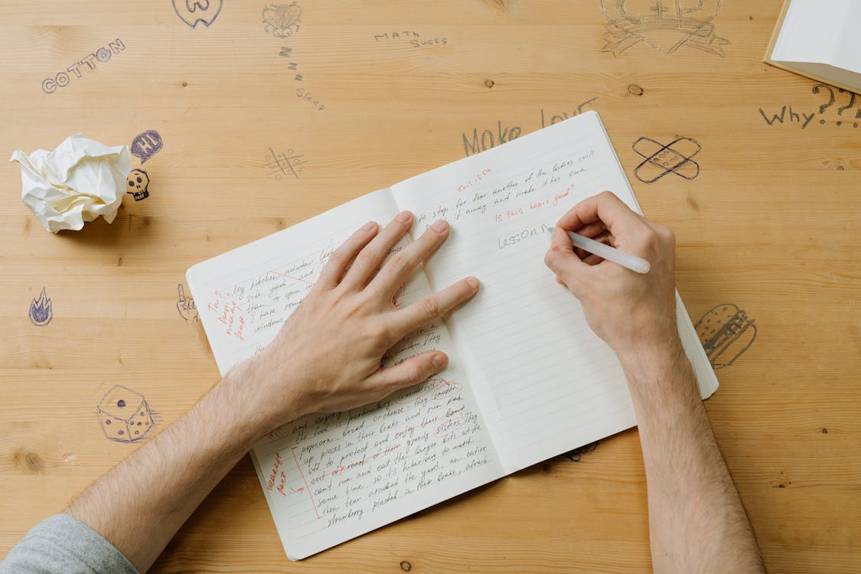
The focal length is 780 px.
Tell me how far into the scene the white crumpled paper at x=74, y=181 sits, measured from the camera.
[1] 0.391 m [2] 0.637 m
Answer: [2]
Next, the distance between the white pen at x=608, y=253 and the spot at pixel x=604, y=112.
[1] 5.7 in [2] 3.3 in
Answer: [1]
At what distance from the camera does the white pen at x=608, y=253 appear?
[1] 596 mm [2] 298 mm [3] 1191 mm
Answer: [1]
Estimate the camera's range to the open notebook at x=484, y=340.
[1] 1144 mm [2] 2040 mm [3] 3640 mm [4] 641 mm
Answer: [4]
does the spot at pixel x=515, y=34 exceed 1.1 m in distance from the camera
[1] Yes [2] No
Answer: [2]
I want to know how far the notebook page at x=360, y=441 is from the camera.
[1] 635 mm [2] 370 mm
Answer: [1]
